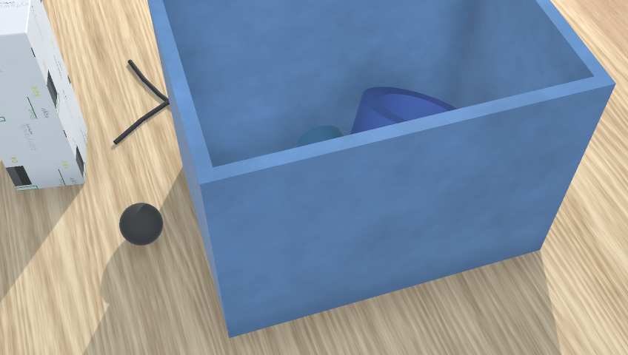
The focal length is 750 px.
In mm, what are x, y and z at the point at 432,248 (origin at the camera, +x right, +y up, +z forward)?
(101, -60, 635)

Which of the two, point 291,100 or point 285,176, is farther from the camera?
point 291,100

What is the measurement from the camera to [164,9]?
576 millimetres

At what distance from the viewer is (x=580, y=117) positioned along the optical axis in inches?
21.61

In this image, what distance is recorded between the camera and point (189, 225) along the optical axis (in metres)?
0.72

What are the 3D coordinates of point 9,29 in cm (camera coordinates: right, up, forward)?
(-24.2, 11.7, 59.5)

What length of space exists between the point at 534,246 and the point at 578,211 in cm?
7.1

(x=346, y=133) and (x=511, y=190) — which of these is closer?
(x=511, y=190)

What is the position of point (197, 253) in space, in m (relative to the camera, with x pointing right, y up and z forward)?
(-0.109, -0.071, 0.699)

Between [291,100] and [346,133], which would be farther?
[346,133]

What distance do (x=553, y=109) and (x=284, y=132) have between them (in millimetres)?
300

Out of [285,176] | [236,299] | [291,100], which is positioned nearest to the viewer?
[285,176]

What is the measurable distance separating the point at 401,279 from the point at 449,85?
9.02 inches

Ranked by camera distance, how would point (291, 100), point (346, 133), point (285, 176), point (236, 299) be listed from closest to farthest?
point (285, 176), point (236, 299), point (291, 100), point (346, 133)

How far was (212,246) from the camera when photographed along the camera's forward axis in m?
0.53

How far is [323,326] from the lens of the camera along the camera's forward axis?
654 millimetres

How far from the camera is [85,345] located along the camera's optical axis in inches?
25.28

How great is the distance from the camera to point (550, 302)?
2.196 ft

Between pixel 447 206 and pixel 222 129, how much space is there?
24.6 cm

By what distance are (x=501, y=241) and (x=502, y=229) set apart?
2.1cm

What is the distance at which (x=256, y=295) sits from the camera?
1.982 ft

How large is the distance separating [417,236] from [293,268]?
10.5cm

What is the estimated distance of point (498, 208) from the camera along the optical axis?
617 mm
